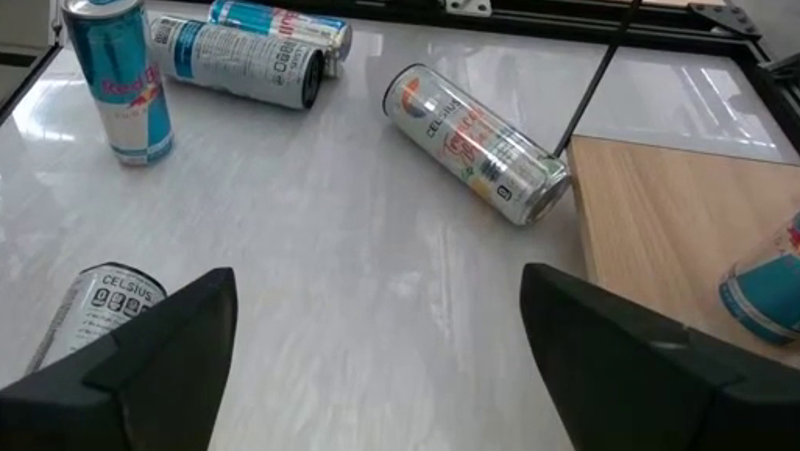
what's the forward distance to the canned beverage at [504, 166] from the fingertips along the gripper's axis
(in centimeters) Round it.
26 cm
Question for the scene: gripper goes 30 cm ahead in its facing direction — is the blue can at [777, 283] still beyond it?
No
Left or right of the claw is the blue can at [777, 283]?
Right
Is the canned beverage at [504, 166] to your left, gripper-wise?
No
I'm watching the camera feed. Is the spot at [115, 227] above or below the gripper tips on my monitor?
Above
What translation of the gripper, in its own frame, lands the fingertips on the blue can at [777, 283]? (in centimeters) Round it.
Right: 23 cm / down: 8 cm / forward: 14 cm
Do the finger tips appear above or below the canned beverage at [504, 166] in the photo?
Below
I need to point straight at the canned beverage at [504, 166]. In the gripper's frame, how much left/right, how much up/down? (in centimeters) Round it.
Right: 12 cm / down: 4 cm
